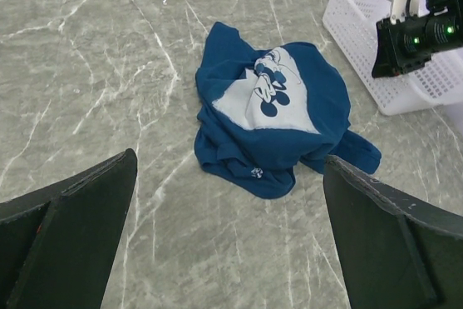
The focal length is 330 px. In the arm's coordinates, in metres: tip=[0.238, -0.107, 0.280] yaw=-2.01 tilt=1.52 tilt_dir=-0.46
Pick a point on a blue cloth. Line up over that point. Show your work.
Blue cloth: at (274, 112)
Spot straight below the gripper: (142, 275)
Error right in the image ≈ 0.130 m
Error up in the image ≈ 0.208 m
Image right, in the arm's axes = (cos(yaw), sin(yaw)) = (cos(-2.01), sin(-2.01)) = (-0.425, -0.905)
Image up, in the arm's axes = (-sin(yaw), cos(yaw)) = (0.905, -0.425)
Move = error right × image right + error up × image up = 0.130 × (-0.425, -0.905) + 0.208 × (0.905, -0.425) = (0.133, -0.206) m
Goal = tip + move = (0.238, -0.107) + (0.133, -0.206) = (0.371, -0.313) m
Length of the move = √(0.133² + (-0.206)²) = 0.245 m
Lined up before moving (within 0.02 m)? 0.245 ≥ 0.02, so no
